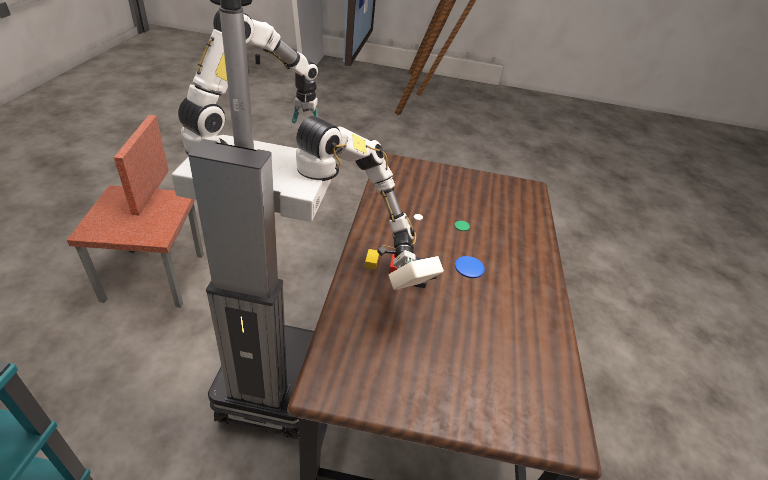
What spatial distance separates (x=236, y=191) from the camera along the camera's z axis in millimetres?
1219

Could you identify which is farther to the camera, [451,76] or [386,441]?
[451,76]

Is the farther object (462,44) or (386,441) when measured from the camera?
(462,44)

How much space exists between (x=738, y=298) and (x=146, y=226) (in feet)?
12.061

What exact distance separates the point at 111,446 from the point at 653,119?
5.789 m

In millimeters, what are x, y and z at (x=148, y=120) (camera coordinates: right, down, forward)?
(-1237, -628, 2432)

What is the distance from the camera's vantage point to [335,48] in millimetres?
5506

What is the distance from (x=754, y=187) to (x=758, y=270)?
138.4cm

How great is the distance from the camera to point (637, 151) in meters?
4.590

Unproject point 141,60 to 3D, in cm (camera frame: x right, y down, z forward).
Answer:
(-257.0, -190.3, 490.7)

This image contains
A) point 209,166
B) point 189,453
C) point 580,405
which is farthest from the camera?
point 189,453

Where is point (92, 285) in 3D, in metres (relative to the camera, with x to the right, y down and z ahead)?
(-1.519, 0.237, 2.412)

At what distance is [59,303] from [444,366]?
84.61 inches

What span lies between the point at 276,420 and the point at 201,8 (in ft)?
17.463

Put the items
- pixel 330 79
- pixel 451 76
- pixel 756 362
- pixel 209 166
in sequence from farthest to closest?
pixel 451 76 → pixel 330 79 → pixel 756 362 → pixel 209 166

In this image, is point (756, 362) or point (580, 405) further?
point (756, 362)

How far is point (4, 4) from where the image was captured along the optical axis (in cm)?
375.8

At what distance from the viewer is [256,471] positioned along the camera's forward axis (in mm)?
1937

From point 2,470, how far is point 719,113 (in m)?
6.710

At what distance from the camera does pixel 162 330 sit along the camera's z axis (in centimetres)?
240.7

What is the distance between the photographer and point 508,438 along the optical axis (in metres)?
1.344

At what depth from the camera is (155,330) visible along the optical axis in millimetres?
2403

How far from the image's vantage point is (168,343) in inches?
92.64
